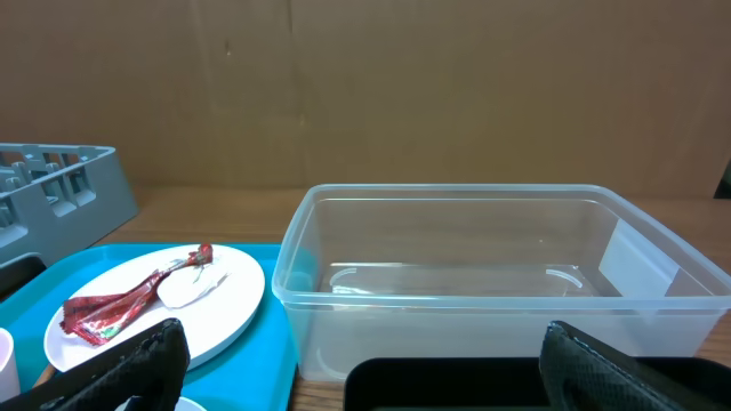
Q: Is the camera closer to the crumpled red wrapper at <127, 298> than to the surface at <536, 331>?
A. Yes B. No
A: B
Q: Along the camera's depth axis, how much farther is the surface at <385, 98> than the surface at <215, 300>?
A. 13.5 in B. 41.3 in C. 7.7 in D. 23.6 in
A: C
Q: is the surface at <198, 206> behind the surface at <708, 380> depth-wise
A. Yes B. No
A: A
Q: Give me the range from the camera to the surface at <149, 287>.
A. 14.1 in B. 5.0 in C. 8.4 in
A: A
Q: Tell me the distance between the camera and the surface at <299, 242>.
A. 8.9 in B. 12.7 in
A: B
